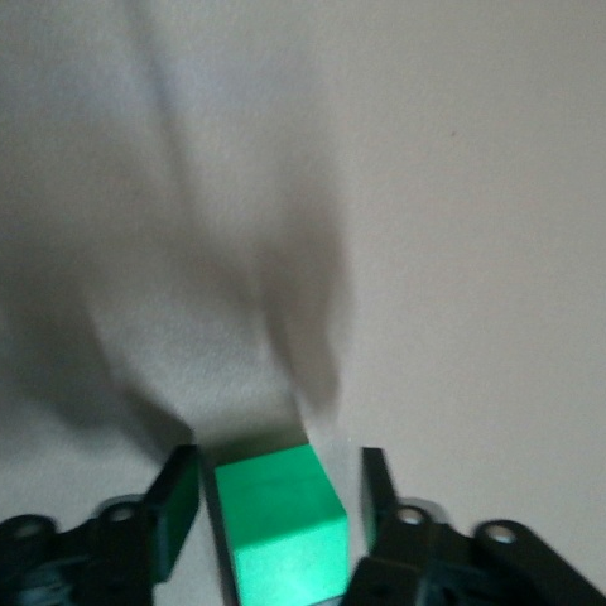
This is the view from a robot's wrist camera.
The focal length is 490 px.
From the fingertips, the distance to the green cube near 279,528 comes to 3 cm.
